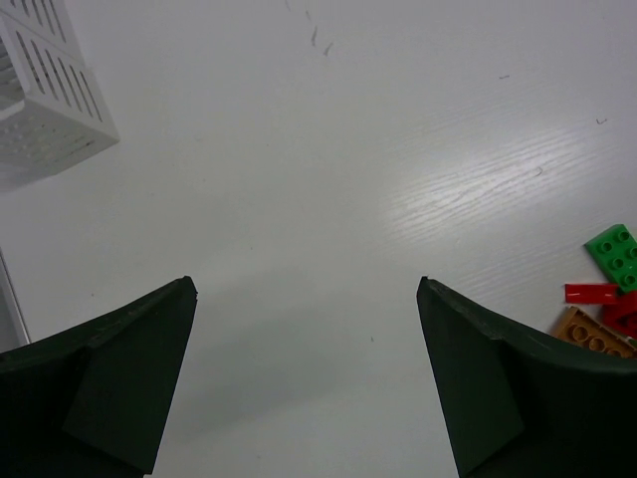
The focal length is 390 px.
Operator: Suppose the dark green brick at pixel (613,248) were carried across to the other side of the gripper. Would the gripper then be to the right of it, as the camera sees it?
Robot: yes
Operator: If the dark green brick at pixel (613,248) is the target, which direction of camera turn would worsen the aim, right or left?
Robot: left
